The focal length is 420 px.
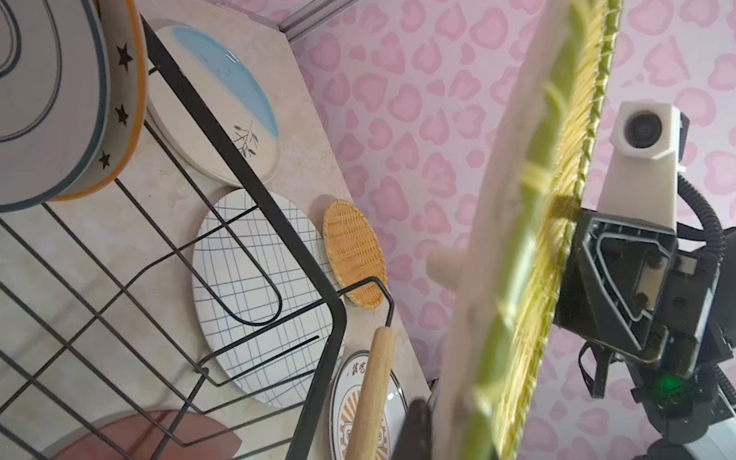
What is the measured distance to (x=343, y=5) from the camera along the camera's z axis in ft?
2.649

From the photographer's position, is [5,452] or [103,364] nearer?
[5,452]

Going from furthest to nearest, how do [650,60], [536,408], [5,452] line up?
[536,408]
[650,60]
[5,452]

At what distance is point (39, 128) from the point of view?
285 millimetres

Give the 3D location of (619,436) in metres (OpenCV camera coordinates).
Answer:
(0.479, 0.366, 0.766)

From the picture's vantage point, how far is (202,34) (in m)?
0.588

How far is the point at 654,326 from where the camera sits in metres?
0.212

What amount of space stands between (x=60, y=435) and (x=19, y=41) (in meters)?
0.242

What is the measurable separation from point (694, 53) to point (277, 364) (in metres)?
0.778

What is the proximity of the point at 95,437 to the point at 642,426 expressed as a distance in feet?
2.729

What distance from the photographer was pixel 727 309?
9.89 inches

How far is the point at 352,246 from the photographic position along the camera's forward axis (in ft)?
2.429

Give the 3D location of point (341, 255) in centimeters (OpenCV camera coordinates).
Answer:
(-3.7, 3.5, 70.3)

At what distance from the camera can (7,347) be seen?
1.098ft

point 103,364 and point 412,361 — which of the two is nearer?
point 103,364

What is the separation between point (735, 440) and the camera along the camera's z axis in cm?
32.2

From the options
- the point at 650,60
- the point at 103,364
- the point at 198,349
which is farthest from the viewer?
the point at 650,60

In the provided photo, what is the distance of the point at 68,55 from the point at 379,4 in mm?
653

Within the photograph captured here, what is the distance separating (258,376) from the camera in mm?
493

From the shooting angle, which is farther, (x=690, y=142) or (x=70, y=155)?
(x=690, y=142)

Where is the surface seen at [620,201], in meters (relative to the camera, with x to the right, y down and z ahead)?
(0.158, -0.016, 0.240)

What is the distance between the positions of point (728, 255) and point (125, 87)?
39.1cm

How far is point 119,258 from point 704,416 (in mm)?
488
